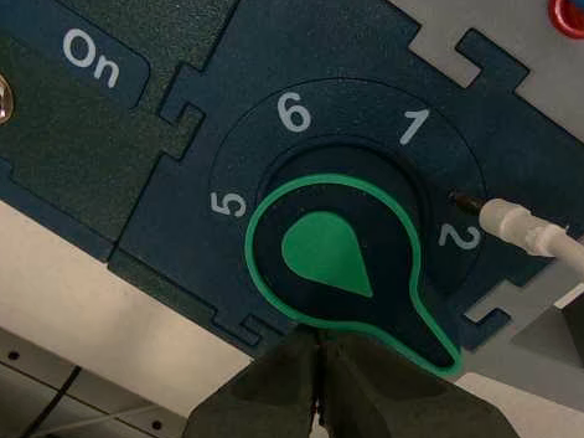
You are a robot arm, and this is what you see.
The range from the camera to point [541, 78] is 0.12 meters.
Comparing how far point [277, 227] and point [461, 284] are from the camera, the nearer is point [277, 227].
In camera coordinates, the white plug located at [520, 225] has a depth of 0.11 meters.
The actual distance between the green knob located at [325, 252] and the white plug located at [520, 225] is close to 0.04 meters.
